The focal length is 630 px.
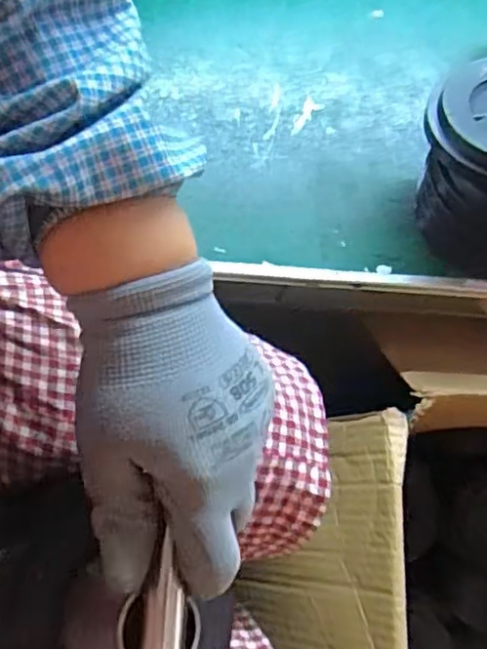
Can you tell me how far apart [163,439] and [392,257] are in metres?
0.356

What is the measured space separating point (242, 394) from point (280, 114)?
38.2cm

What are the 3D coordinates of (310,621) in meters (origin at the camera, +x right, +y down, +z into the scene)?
(0.052, 0.241, 0.551)

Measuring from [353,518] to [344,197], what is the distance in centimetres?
26.9

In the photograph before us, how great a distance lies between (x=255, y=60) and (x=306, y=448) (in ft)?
1.242

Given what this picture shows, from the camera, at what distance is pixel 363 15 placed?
61.5cm

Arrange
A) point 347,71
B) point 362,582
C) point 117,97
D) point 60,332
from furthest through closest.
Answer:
point 347,71, point 362,582, point 60,332, point 117,97

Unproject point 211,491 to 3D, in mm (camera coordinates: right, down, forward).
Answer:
(-13, 62, 247)

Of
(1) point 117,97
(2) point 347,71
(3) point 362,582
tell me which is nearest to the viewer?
(1) point 117,97

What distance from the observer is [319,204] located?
1.812 ft

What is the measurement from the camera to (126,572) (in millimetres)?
252

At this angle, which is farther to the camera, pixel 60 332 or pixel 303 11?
pixel 303 11

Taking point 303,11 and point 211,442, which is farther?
point 303,11

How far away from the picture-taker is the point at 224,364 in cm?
26.4

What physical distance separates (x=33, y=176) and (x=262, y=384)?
5.12 inches

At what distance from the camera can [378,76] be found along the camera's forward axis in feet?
1.947

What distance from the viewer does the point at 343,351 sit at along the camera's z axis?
73.8 cm

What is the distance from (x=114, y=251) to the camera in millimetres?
242

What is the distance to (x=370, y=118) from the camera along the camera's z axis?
1.910 feet

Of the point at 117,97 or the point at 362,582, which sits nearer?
the point at 117,97

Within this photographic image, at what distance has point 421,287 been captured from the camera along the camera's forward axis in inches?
21.53

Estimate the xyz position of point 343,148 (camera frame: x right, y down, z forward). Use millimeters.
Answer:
(90, -164, 572)

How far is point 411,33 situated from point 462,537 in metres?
0.557
